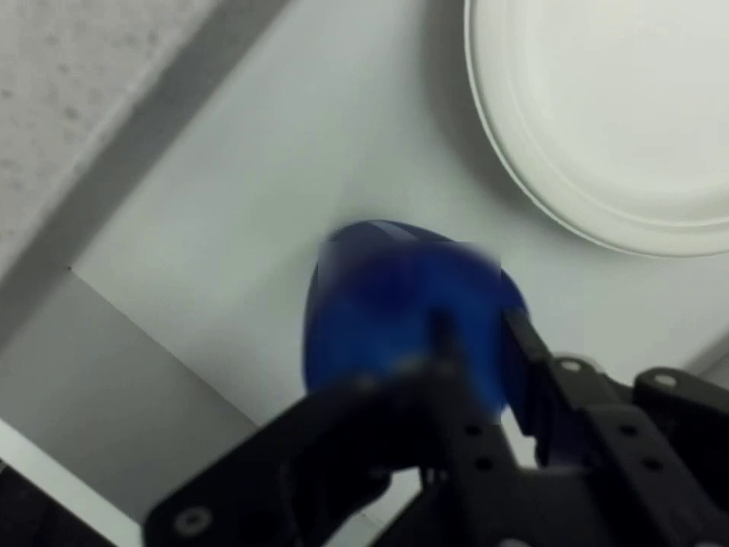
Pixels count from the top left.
How much distance separates the camera from the point at (x=651, y=355) in millimetres? Reply in plain English.
The camera is 265 mm from the point at (x=651, y=355).

What depth would a depth sensor at the camera report for the point at (x=190, y=491) in millimetres? Reply in plain English.
I'd estimate 90 mm.

Who's closer to the camera, the point at (x=681, y=356) or the point at (x=406, y=305)? Reply in plain English.
the point at (x=406, y=305)

Of the two, the point at (x=418, y=301) and the point at (x=645, y=475), which one is farther back? Reply in plain English.
the point at (x=418, y=301)

